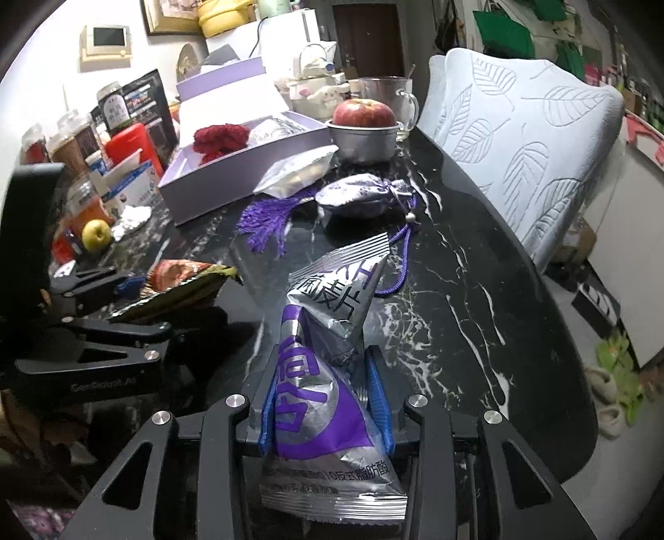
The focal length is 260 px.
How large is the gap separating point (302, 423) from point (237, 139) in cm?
43.4

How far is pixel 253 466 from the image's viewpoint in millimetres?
103

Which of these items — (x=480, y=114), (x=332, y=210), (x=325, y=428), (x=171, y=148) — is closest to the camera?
(x=325, y=428)

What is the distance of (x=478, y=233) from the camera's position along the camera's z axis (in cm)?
19.4

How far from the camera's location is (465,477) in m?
0.082

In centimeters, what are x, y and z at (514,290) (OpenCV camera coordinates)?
(13.6, 0.5, 14.9)

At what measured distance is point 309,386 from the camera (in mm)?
78

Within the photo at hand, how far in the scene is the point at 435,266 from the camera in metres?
0.176

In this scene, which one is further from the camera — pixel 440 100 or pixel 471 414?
pixel 440 100

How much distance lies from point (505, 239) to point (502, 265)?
36 millimetres

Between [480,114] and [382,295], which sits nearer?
[382,295]

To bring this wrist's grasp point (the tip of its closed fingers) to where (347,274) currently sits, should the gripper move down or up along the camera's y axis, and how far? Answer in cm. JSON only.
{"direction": "up", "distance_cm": 4.0}

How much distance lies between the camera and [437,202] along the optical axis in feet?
0.756

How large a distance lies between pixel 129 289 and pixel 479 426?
0.222 metres

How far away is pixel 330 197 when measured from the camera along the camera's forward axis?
0.198 metres

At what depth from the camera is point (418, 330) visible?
5.66 inches

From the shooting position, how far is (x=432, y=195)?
240 millimetres

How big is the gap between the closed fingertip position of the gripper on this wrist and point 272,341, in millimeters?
43

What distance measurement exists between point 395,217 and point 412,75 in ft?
12.548

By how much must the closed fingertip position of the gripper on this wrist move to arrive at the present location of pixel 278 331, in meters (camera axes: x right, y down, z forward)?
(-0.032, -0.006, 0.029)

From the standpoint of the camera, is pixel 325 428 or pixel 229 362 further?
pixel 229 362

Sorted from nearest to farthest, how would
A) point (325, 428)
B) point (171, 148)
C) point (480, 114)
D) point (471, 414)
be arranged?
point (325, 428)
point (471, 414)
point (480, 114)
point (171, 148)

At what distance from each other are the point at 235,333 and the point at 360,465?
0.408 ft

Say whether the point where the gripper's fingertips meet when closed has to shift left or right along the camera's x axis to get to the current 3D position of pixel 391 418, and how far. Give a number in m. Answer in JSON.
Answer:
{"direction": "right", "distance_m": 0.019}

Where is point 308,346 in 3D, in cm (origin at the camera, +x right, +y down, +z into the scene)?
(-0.7, 2.4, 9.6)

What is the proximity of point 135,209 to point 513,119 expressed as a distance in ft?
2.088

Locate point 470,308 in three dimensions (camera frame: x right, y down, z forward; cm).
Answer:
(9.3, 1.6, 14.7)
